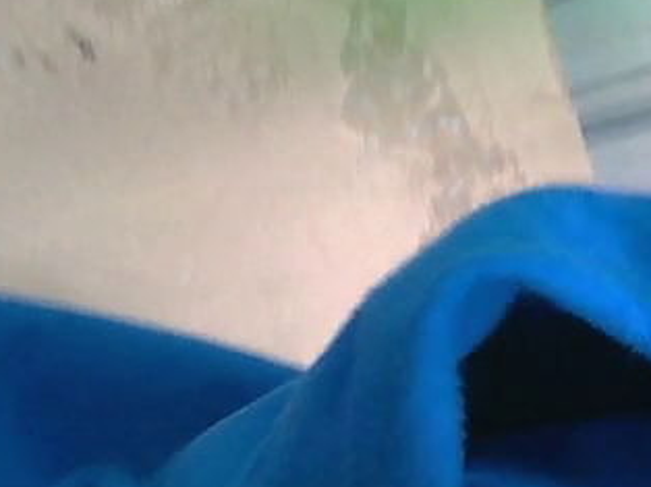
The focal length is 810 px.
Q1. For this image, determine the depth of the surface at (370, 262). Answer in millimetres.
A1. Looks like 397 mm.

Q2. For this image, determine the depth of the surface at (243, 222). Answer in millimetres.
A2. Looks like 348 mm.

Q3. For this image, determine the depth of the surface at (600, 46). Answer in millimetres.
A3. Looks like 618 mm.

